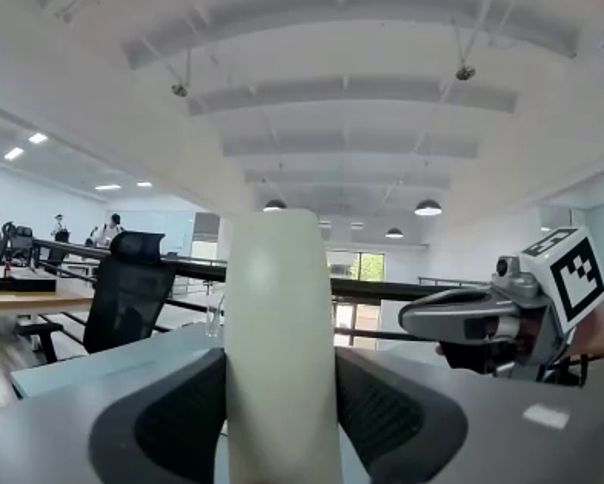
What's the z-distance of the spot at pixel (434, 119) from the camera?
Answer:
Close to 3.130 meters.
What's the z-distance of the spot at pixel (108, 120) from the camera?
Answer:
Close to 2.139 meters.
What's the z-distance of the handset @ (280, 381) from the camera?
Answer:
Close to 0.083 meters.
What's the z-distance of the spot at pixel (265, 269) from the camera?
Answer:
Close to 0.097 meters.
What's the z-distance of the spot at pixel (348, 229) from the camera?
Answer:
Close to 6.144 meters.
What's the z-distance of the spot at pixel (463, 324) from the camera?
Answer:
Close to 0.175 meters.
